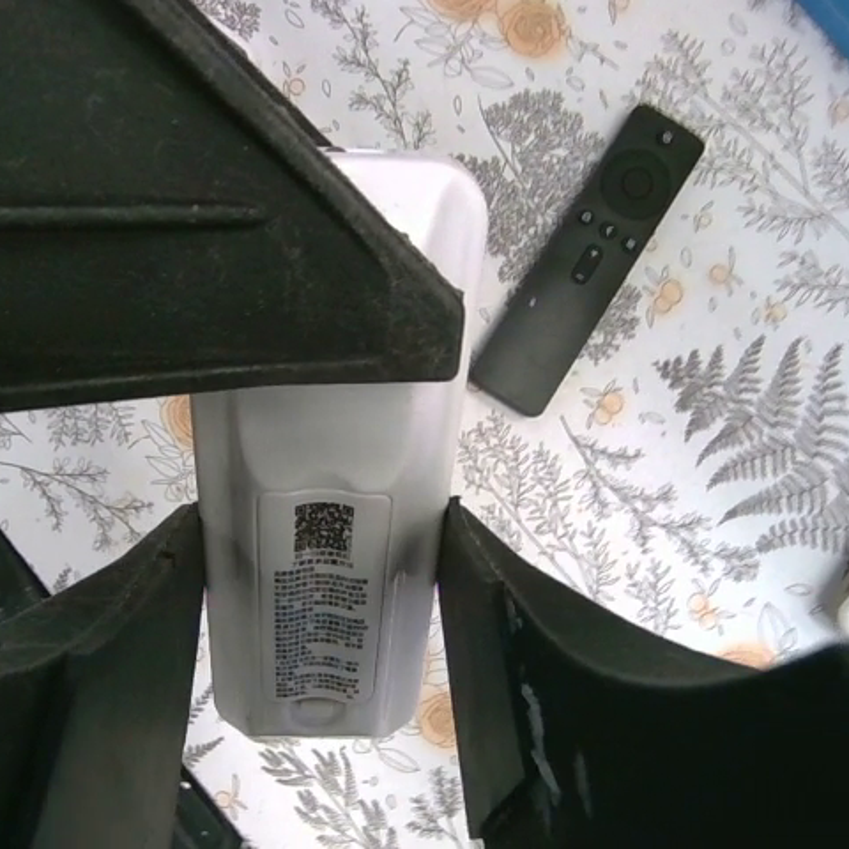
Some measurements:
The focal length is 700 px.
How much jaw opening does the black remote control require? roughly 3.8 centimetres
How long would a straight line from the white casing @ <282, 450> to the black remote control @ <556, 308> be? roughly 23.5 centimetres
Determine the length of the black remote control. roughly 14.8 centimetres
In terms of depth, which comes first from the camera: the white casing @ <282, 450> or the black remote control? the white casing
